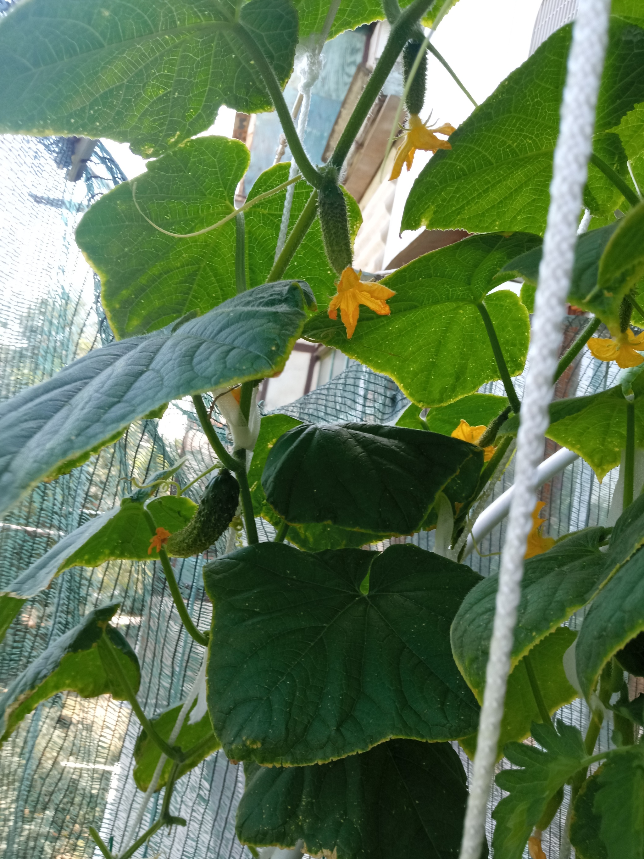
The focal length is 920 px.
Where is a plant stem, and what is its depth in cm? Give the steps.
Pixel: (282, 103)
Endpoints: (239, 22), (318, 187)
Size in pixels = √((318 − 239)² + (187 − 22)²) = 183 px
True size ≈ 10.9 cm
Depth = focal length × true size / size in pixels = 920 × 10.9 / 183 = 54.8 cm
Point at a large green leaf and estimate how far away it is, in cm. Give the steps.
Pixel: (333, 651)
Endpoints: (209, 659), (446, 643)
Size in pixels = √((446 − 209)² + (659 − 643)²) = 238 px
True size ≈ 14.1 cm
Depth = focal length × true size / size in pixels = 920 × 14.1 / 238 = 54.5 cm
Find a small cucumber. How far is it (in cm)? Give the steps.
Pixel: (335, 224)
Endpoints: (328, 176), (341, 273)
Size in pixels = √((341 − 328)² + (273 − 176)²) = 98 px
True size ≈ 5.6 cm
Depth = focal length × true size / size in pixels = 920 × 5.6 / 98 = 52.6 cm
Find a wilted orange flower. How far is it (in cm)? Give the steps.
Pixel: (357, 298)
Endpoints: (329, 308), (391, 289)
Size in pixels = √((391 − 329)² + (308 − 289)²) = 65 px
True size ≈ 3.9 cm
Depth = focal length × true size / size in pixels = 920 × 3.9 / 65 = 55.2 cm
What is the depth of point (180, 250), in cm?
73.1
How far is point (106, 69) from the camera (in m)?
0.570
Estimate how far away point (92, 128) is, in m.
0.599
